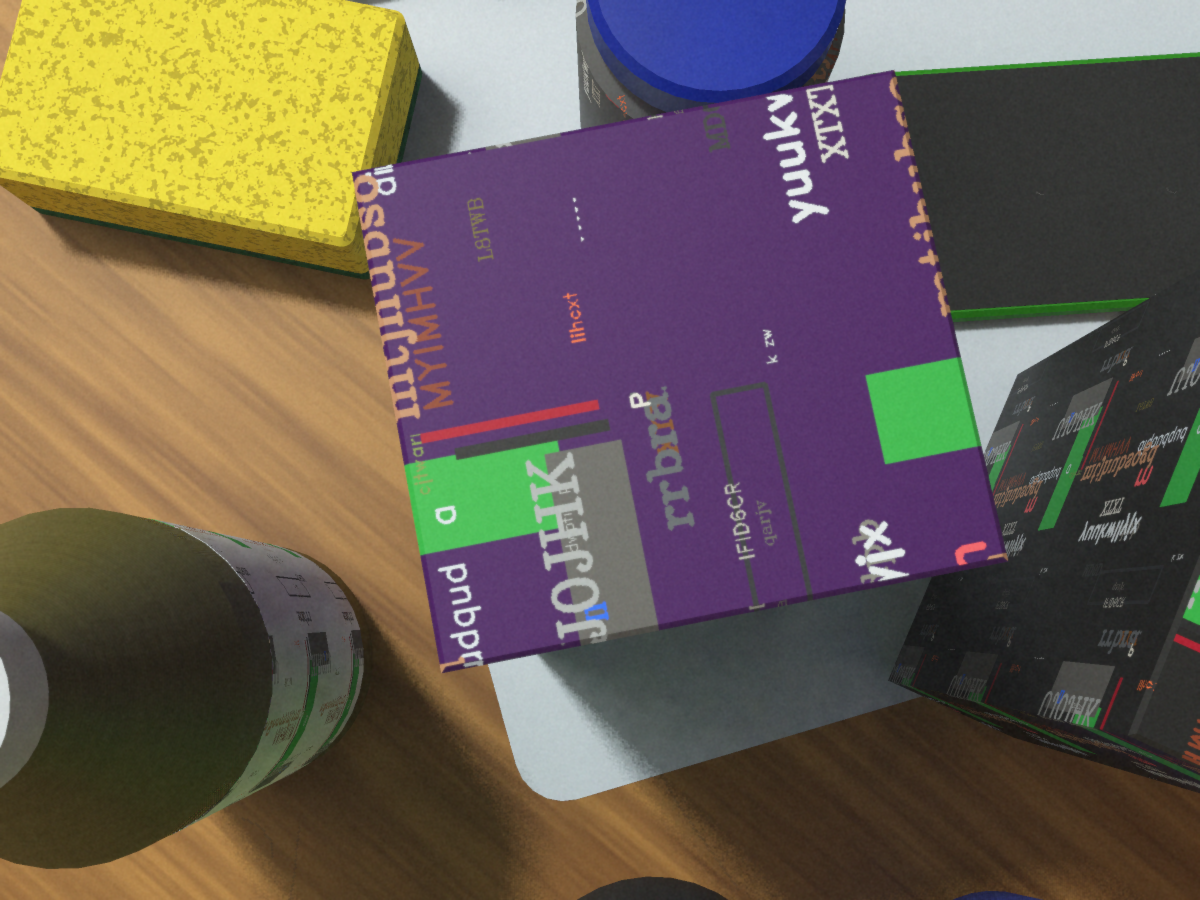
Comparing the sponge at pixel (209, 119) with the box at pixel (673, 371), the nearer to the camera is the box.
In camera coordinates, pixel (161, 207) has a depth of 35.2 cm.
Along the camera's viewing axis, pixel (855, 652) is 37.4 cm out.
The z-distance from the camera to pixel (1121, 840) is 36.8 cm.
